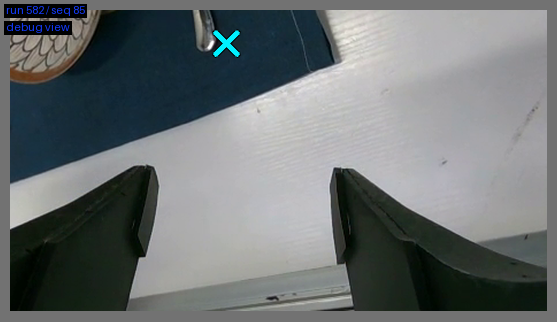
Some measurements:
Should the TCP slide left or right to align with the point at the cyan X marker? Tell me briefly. Hmm, left.
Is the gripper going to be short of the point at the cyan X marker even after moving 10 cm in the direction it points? Yes
